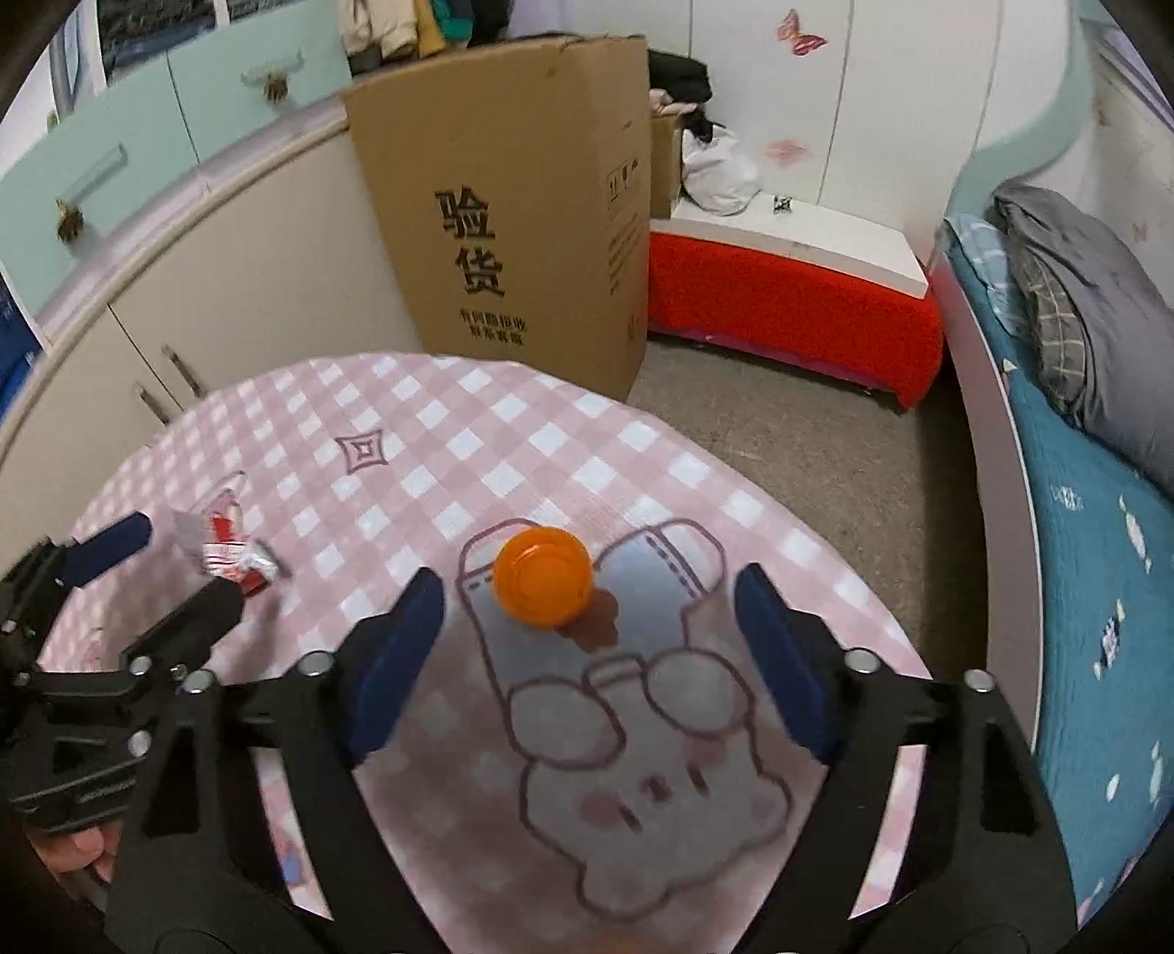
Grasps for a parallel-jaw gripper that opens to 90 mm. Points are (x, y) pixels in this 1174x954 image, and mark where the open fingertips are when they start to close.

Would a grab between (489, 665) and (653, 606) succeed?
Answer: No

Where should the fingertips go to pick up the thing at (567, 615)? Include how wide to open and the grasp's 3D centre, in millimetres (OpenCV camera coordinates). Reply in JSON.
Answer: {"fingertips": [[470, 616], [620, 549]], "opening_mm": 53, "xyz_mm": [-14, 41, 137]}

